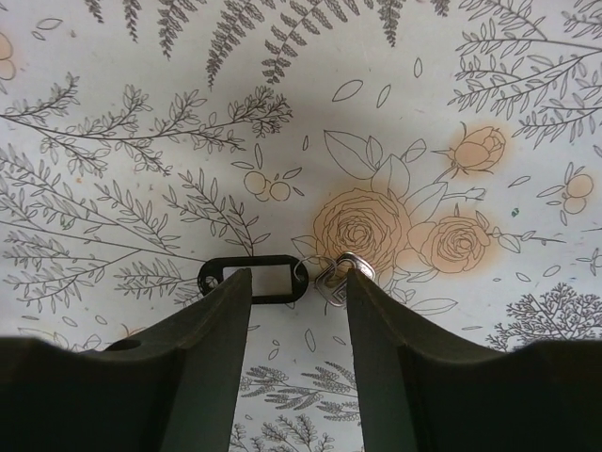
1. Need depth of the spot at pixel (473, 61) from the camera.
The spot at pixel (473, 61) sits about 13.1 cm away.
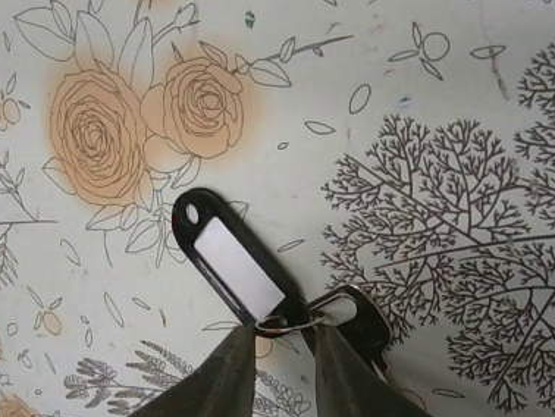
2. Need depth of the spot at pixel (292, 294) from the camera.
The spot at pixel (292, 294) sits about 15.1 cm away.
